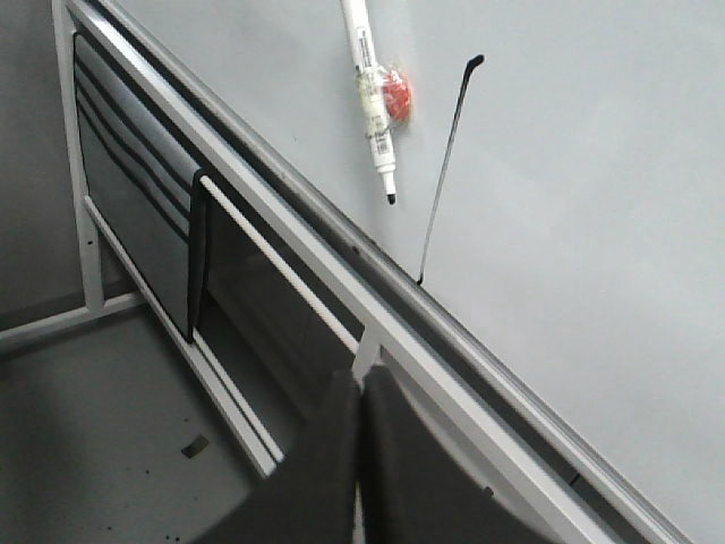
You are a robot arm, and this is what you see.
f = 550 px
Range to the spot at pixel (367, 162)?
39.9 cm.
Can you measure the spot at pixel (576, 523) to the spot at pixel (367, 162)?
26.9 cm.
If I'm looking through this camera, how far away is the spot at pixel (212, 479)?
111.3 cm.
